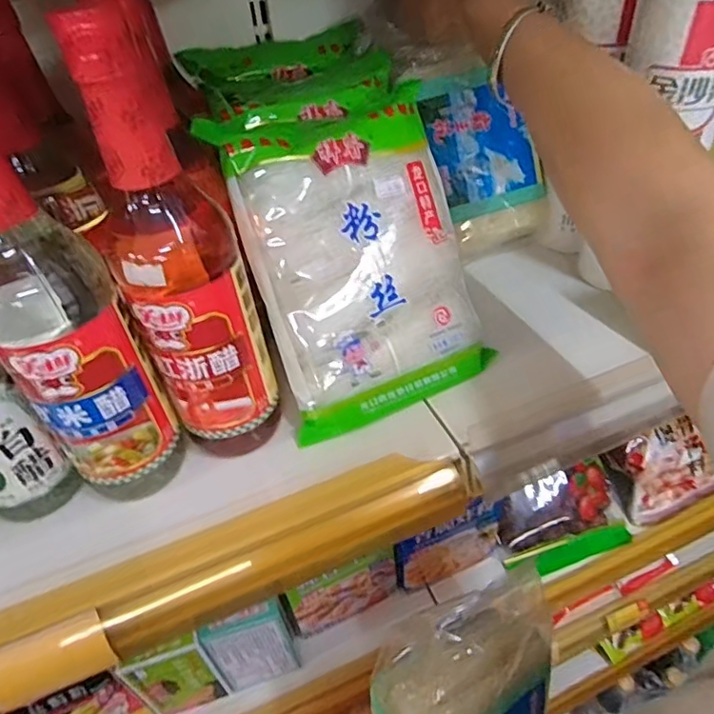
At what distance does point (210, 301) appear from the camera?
0.294m

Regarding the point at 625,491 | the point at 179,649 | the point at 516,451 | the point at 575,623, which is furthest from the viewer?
the point at 575,623

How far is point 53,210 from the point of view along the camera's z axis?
334 millimetres

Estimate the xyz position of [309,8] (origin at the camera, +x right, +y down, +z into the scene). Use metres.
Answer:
(-0.041, -0.302, 0.479)

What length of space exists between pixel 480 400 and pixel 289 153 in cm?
20.4

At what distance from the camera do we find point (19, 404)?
11.96 inches

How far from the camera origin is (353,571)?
1.627 ft

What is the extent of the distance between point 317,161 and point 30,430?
23.1cm

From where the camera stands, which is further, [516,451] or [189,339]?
[516,451]

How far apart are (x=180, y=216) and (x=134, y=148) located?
40mm

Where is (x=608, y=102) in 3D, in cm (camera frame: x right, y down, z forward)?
(12.4, -12.5, 27.2)

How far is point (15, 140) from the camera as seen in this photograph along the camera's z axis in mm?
311

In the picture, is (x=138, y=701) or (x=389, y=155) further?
(x=138, y=701)

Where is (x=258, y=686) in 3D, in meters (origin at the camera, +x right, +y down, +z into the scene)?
(-0.092, 0.307, 0.516)

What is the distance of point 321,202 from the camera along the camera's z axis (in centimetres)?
34.5

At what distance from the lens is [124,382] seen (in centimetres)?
30.0

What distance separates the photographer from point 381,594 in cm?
54.7

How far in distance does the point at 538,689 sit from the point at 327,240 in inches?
12.51

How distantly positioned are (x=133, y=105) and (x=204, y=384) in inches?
5.83

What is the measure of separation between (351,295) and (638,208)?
169 millimetres

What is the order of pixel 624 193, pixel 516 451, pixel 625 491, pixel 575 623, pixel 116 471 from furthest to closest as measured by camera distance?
pixel 575 623 > pixel 625 491 > pixel 516 451 > pixel 116 471 > pixel 624 193

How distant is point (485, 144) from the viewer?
456 millimetres

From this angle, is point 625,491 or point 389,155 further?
point 625,491
